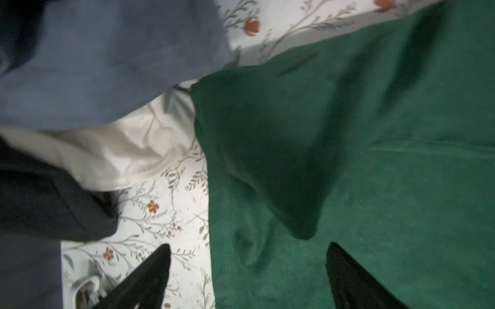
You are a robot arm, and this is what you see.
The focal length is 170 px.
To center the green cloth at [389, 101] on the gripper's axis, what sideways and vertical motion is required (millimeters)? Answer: 95 millimetres right and 66 millimetres up in the end effector's frame.
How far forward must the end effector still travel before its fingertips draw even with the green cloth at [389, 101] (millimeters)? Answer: Approx. 55 millimetres.
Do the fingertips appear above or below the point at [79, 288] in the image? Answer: The fingertips appear above the point at [79, 288] in the image.
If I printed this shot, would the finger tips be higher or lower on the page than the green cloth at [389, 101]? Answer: The finger tips are lower in the shot.
